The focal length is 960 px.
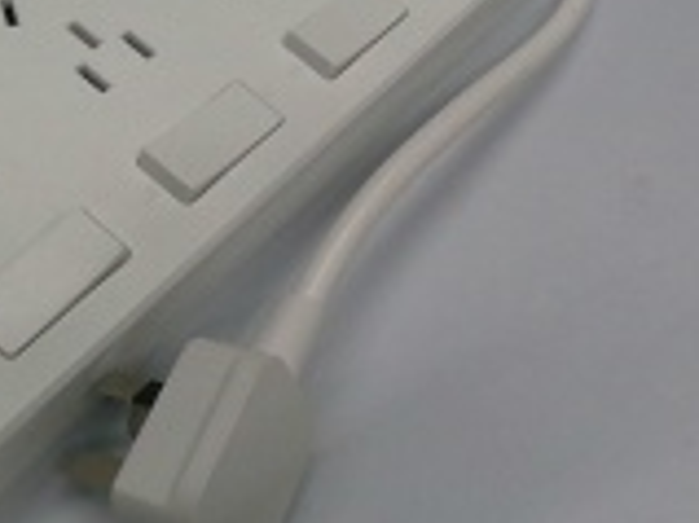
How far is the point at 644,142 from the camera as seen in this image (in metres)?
0.244

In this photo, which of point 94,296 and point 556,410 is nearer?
point 94,296

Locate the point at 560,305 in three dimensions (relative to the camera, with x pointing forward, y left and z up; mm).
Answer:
(216, -48, -10)

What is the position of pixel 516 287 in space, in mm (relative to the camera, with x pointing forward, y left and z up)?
(216, -38, -6)

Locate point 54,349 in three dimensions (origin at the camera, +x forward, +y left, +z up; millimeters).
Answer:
(163, 51, -15)

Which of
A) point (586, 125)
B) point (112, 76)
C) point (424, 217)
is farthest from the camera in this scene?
point (586, 125)

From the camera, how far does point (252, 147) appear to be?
190 millimetres

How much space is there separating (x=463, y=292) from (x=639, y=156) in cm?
6.5

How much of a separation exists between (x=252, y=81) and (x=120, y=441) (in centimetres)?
7.7

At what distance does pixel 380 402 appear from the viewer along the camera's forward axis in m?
0.196

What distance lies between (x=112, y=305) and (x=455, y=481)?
0.076 metres

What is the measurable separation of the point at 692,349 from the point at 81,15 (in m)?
0.152

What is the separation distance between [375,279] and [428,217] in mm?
21

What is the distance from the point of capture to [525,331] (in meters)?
0.211

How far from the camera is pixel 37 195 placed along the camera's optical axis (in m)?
0.176

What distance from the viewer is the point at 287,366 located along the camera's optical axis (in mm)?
164

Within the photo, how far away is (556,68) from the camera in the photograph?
0.250m

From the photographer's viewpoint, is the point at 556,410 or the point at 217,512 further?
the point at 556,410

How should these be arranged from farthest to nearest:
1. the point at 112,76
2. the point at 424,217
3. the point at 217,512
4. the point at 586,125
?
the point at 586,125, the point at 424,217, the point at 112,76, the point at 217,512

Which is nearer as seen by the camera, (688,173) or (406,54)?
(406,54)

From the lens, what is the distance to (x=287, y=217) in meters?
0.200

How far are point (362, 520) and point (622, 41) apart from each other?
5.95 inches

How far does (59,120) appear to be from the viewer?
0.184 meters
